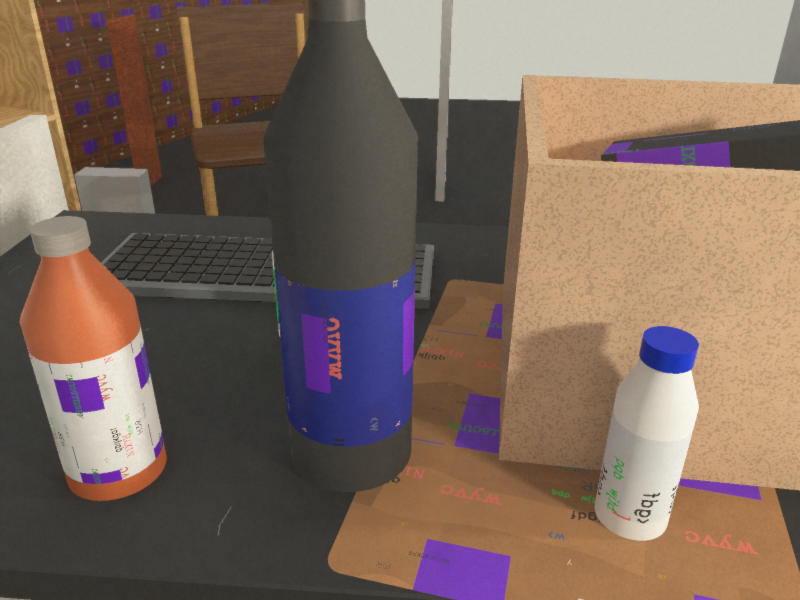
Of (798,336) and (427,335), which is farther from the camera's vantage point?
(427,335)

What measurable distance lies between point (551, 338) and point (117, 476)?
29.8cm

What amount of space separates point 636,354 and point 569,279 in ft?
0.228

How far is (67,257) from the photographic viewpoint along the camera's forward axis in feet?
1.315

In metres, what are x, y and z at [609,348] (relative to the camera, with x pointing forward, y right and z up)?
(0.444, 0.134, -0.031)

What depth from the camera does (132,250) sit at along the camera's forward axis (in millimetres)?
770

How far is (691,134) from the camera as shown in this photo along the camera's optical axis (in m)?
0.559

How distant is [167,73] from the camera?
3.748 metres

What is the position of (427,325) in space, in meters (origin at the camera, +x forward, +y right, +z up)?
(0.666, 0.026, -0.024)

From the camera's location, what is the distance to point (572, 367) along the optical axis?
45.5 centimetres

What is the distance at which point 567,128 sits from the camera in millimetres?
626

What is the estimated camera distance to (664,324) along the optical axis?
0.431 meters

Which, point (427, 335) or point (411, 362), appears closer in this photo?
point (411, 362)

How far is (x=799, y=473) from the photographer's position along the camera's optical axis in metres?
0.470

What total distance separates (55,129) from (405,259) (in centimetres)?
106.3

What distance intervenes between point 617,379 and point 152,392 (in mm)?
310

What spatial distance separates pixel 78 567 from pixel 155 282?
348mm

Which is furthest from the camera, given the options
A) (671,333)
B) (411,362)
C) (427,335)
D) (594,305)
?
(427,335)

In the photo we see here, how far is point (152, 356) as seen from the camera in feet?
2.017

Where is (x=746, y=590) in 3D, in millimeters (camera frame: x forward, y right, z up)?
(405, 202, -169)

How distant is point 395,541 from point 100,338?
0.715ft

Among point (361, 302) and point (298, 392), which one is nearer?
point (361, 302)

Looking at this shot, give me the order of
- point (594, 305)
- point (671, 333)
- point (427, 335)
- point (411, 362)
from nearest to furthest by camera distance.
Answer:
1. point (671, 333)
2. point (594, 305)
3. point (411, 362)
4. point (427, 335)
